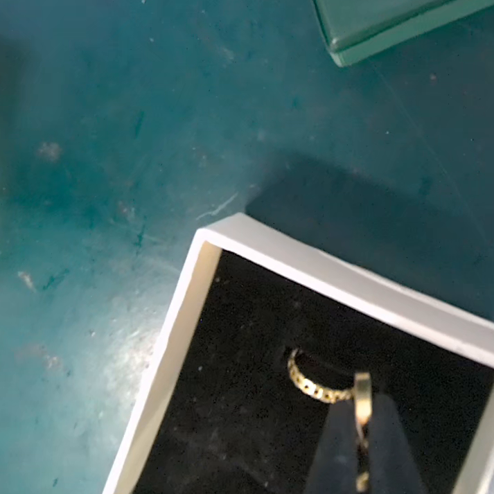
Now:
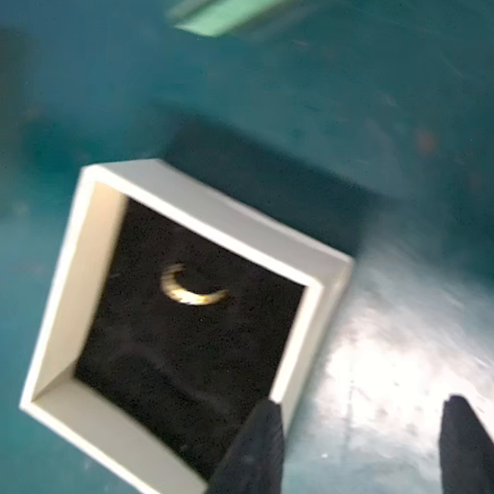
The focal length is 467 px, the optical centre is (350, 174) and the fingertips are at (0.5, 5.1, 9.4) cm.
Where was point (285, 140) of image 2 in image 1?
[412, 189]
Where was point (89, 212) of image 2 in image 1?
[188, 289]
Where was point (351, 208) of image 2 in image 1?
[493, 269]
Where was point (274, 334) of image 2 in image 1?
[441, 432]
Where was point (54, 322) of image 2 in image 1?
[130, 446]
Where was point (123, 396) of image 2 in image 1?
out of view
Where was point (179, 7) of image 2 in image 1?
[347, 29]
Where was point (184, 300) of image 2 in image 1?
[318, 397]
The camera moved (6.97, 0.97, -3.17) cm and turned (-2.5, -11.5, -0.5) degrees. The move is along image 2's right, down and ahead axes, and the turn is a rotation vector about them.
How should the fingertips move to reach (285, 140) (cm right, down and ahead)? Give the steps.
Same point in image 1: (412, 189)
Lens distortion: small
Without the rotation = (412, 189) rotated by (2.5, 11.5, 0.5) degrees = (511, 170)
Parallax in x = 511 - 285 = 226 px
Pixels from centre = 511 - 350 = 161 px
Depth = (focal length * move right - pixels from centre * move ahead) / parallax = (467 * 6.97 - 161 * (-3.17)) / 226 = (3254.99 - (-510.37)) / 226 = 3765.36 / 226 = 16.7 cm
Right of the camera = (x - centre x) * depth / focal length = (285 - 350) * 16.7 / 467 = -2.3 cm
Down from the camera = (y - centre y) * depth / focal length = (140 - 174) * 16.7 / 467 = -1.2 cm
From the fingertips = (right, down, depth) - fingertips = (-2.3, -1.2, 16.7) - (0.5, 5.1, 9.4) = (-2.8, -6.3, 7.3) cm
Between the fingers? no
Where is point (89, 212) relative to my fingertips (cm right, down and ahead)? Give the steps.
Same point in image 1: (188, 289)
Lens distortion: small
Without the rotation = (188, 289) rotated by (2.5, 11.5, 0.5) degrees = (288, 262)
Parallax in x = 288 - 89 = 199 px
Pixels from centre = 288 - 350 = -62 px
Depth = (focal length * move right - pixels from centre * move ahead) / parallax = (467 * 6.97 - (-62) * (-3.17)) / 199 = (3254.99 - 196.54) / 199 = 3058.45 / 199 = 15.4 cm
Right of the camera = (x - centre x) * depth / focal length = (89 - 350) * 15.4 / 467 = -8.6 cm
Down from the camera = (y - centre y) * depth / focal length = (212 - 174) * 15.4 / 467 = 1.3 cm
From the fingertips = (right, down, depth) - fingertips = (-8.6, 1.3, 15.4) - (0.5, 5.1, 9.4) = (-9.1, -3.8, 6.0) cm
Between the fingers? no
